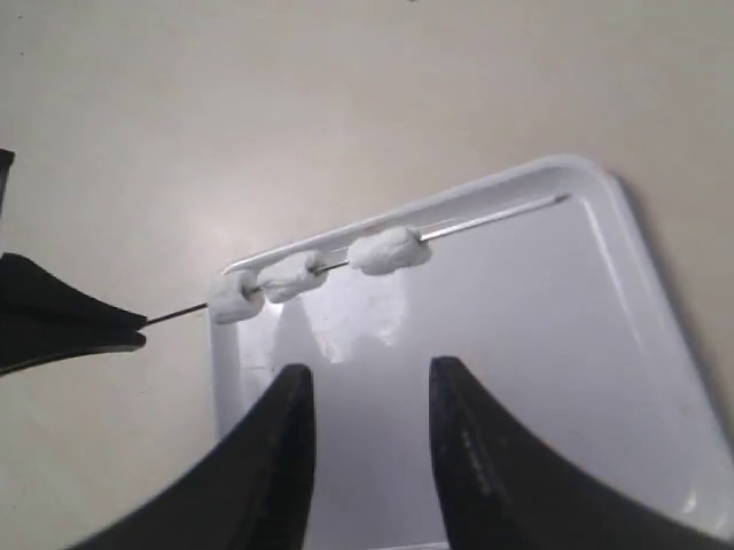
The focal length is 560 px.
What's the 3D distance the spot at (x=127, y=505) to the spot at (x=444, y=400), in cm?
34.4 centimetres.
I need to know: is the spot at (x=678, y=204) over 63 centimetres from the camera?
No.
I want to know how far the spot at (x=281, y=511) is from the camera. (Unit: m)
0.084 metres.
